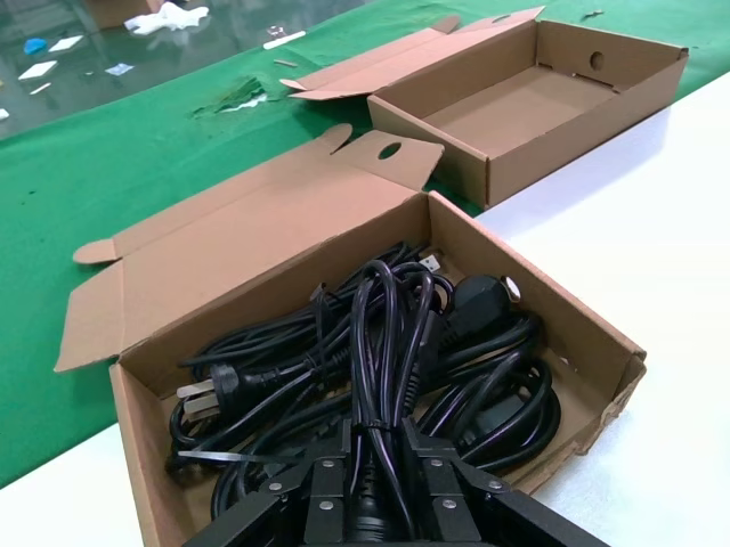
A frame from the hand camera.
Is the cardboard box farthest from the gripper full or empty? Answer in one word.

Empty

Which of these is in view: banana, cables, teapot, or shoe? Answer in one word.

Cables

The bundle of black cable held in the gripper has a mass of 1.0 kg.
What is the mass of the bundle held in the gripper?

The bundle held in the gripper has a mass of 1.0 kg.

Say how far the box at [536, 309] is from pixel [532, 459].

~8.6 centimetres.

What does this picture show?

A gripper is reaching into an open cardboard box of coiled black cables, with another open box behind it on a white and green surface.

